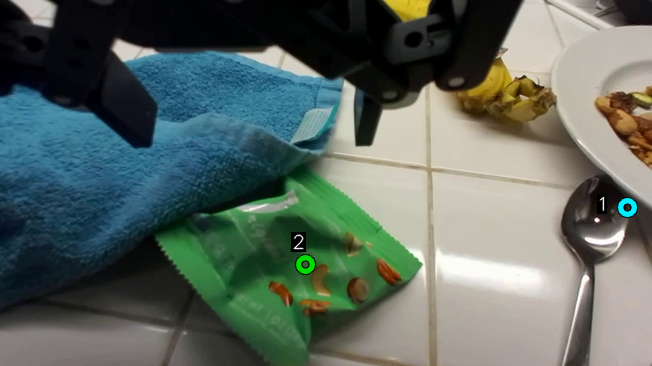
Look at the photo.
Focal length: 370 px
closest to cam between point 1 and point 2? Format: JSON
{"result": "point 2"}
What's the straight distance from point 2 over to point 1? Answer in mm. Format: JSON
{"result_mm": 168}
